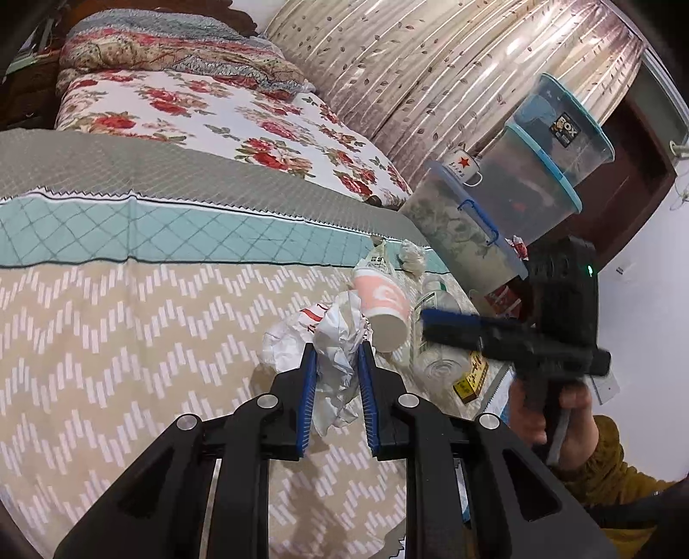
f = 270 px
Can you see the beige zigzag-pattern quilt?
Yes.

What depth does the camera see pixel 282,432 at in centimetres? Round it.
7 cm.

what depth is pixel 472,213 at
Give it in centimetres. Round it.
68 cm.

